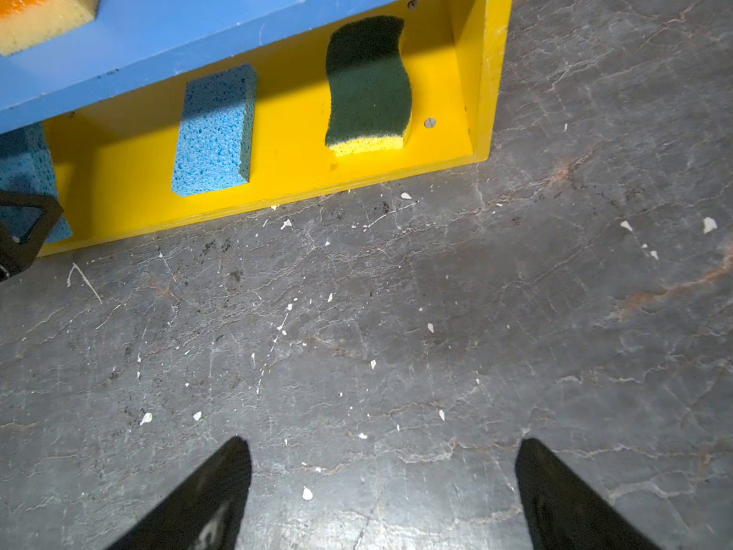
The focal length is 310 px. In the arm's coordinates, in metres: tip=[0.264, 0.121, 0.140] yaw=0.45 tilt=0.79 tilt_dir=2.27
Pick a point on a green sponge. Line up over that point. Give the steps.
Green sponge: at (371, 92)
Where the gripper would land: (425, 408)
Offset right in the picture ≈ -0.030 m
Offset up in the picture ≈ 0.227 m
Picture right, in the arm's axes = (cos(yaw), sin(yaw)) = (cos(0.45), sin(0.45)) = (0.900, 0.435)
Picture up, in the arm's axes = (-sin(yaw), cos(yaw)) = (-0.435, 0.900)
Move = offset right × picture right + offset up × picture up = -0.030 × (0.900, 0.435) + 0.227 × (-0.435, 0.900) = (-0.126, 0.191) m
Target = tip + move = (0.264, 0.121) + (-0.126, 0.191) = (0.138, 0.312) m
Length of the move = √((-0.126)² + 0.191²) = 0.229 m
Lined up before the move (within 0.02 m)? 0.229 ≥ 0.02, so no
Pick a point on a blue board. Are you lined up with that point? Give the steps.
Blue board: at (145, 41)
Where the gripper would land: (425, 408)
Offset right in the picture ≈ -0.119 m
Offset up in the picture ≈ 0.173 m
Picture right, in the arm's axes = (cos(yaw), sin(yaw)) = (cos(0.45), sin(0.45)) = (0.900, 0.435)
Picture up, in the arm's axes = (-sin(yaw), cos(yaw)) = (-0.435, 0.900)
Move = offset right × picture right + offset up × picture up = -0.119 × (0.900, 0.435) + 0.173 × (-0.435, 0.900) = (-0.182, 0.104) m
Target = tip + move = (0.264, 0.121) + (-0.182, 0.104) = (0.082, 0.225) m
Length of the move = √((-0.182)² + 0.104²) = 0.210 m
Lined up (within 0.02 m)? 0.210 ≥ 0.02, so no
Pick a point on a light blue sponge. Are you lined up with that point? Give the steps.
Light blue sponge: at (212, 157)
Where the gripper would land: (425, 408)
Offset right in the picture ≈ -0.186 m
Offset up in the picture ≈ 0.203 m
Picture right, in the arm's axes = (cos(yaw), sin(yaw)) = (cos(0.45), sin(0.45)) = (0.900, 0.435)
Picture up, in the arm's axes = (-sin(yaw), cos(yaw)) = (-0.435, 0.900)
Move = offset right × picture right + offset up × picture up = -0.186 × (0.900, 0.435) + 0.203 × (-0.435, 0.900) = (-0.256, 0.102) m
Target = tip + move = (0.264, 0.121) + (-0.256, 0.102) = (0.008, 0.223) m
Length of the move = √((-0.256)² + 0.102²) = 0.276 m
Lined up (within 0.02 m)? 0.276 ≥ 0.02, so no
